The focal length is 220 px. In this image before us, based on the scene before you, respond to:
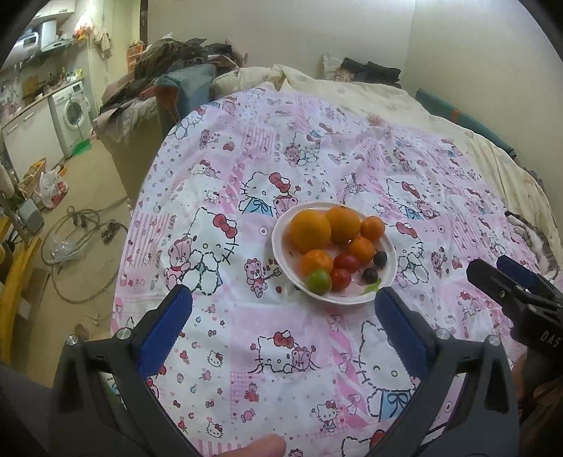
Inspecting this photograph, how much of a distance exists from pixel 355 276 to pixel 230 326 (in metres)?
0.190

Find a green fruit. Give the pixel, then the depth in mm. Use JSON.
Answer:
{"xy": [319, 279], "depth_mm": 251}

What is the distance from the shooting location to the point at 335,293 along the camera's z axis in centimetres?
27.3

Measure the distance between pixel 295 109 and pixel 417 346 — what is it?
707 mm

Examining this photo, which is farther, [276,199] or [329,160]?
[329,160]

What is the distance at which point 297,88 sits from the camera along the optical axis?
31.62 inches

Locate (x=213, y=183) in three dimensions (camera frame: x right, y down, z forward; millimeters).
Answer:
(-127, -77, 376)

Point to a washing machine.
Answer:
(72, 113)

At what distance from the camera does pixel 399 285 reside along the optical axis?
28.7 centimetres

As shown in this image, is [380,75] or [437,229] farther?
[380,75]

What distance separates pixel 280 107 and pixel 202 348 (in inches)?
27.34

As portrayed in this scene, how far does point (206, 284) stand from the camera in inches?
9.82

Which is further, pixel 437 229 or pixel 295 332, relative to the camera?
pixel 437 229

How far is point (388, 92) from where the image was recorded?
3.469 feet

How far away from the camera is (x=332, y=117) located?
702mm

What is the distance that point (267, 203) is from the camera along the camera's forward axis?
375 millimetres

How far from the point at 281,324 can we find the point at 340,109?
841mm

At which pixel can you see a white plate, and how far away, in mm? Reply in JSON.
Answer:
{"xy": [277, 242], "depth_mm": 307}

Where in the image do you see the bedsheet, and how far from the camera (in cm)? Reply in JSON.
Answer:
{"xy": [316, 169], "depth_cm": 45.3}

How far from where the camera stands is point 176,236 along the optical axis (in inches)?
11.51

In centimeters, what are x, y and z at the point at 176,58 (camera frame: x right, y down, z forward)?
(-40.9, -64.2, 57.1)
